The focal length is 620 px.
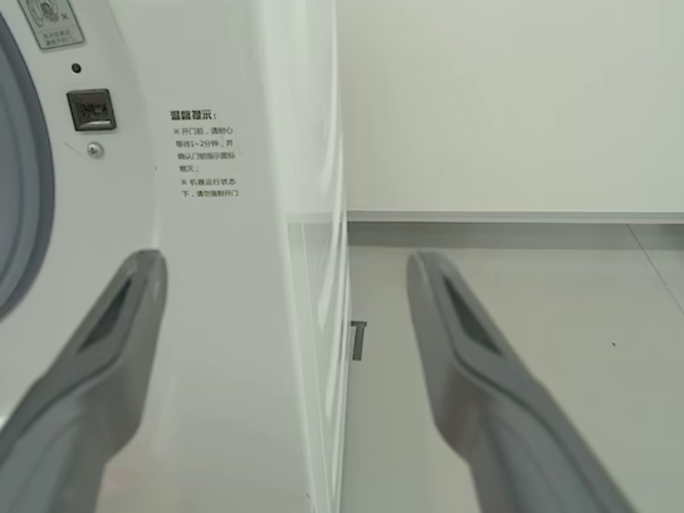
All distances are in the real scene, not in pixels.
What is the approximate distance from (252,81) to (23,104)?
0.10 m

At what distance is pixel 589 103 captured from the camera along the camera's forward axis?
0.79 m

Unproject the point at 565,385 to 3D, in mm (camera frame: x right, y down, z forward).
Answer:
(224, 133, 673)

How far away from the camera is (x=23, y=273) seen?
0.29 meters

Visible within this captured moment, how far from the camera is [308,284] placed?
0.32m

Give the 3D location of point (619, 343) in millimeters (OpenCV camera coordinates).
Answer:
(298, 96, 723)

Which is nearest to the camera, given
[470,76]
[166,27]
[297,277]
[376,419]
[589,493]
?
[589,493]

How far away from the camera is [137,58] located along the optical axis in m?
0.22

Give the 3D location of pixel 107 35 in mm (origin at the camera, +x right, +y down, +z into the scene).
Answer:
(-91, -86, 231)

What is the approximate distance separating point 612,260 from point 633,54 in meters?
0.26

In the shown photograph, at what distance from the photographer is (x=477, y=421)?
0.260 feet

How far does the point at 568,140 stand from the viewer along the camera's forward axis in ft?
2.66

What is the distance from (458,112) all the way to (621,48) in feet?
0.62

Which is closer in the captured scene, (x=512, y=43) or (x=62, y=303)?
(x=62, y=303)

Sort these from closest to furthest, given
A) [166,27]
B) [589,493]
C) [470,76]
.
[589,493] → [166,27] → [470,76]

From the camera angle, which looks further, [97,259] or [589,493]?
[97,259]

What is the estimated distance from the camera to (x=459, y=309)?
95 millimetres

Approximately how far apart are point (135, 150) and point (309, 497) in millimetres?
215

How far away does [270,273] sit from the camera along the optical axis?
0.885 feet

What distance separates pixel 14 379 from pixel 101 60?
19.8cm

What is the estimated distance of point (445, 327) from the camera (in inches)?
3.58

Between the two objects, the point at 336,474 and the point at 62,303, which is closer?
the point at 62,303

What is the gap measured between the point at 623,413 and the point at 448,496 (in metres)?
0.21
